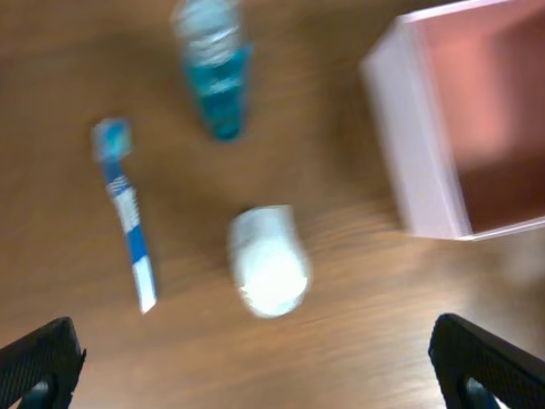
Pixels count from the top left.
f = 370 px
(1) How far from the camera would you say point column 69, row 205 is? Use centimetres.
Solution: 36.0cm from the camera.
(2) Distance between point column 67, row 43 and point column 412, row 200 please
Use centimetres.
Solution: About 38.4cm, straight-line.
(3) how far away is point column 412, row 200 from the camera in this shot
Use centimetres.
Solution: Estimated at 36.7cm.
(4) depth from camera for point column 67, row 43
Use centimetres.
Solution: Close to 36.9cm.
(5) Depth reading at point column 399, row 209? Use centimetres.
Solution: Around 38.9cm.
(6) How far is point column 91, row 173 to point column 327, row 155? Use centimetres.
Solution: 24.1cm
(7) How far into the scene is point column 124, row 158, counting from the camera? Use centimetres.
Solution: Approximately 36.7cm.
